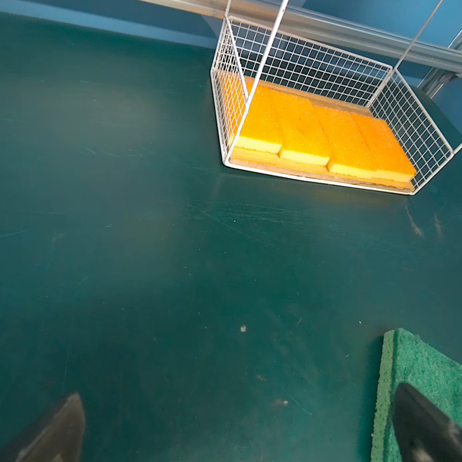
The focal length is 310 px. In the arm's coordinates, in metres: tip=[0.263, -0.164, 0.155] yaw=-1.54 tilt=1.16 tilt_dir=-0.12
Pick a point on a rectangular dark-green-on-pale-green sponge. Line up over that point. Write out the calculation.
Rectangular dark-green-on-pale-green sponge: at (416, 364)
Where the gripper would land: (165, 427)
Error right in the image ~ 0.214 m
Error up in the image ~ 0.047 m
Image right, in the arm's axes = (cos(yaw), sin(yaw)) = (cos(-1.54), sin(-1.54)) = (0.031, -1.000)
Image up, in the arm's axes = (-sin(yaw), cos(yaw)) = (1.000, 0.031)
Move = error right * image right + error up * image up = 0.214 * (0.031, -1.000) + 0.047 * (1.000, 0.031) = (0.054, -0.213) m
New position = tip + move = (0.263, -0.164) + (0.054, -0.213) = (0.317, -0.377) m
Length of the move = sqrt(0.054**2 + (-0.213)**2) = 0.220 m
Lined up before moving (within 0.02 m)? 0.220 >= 0.02, so no
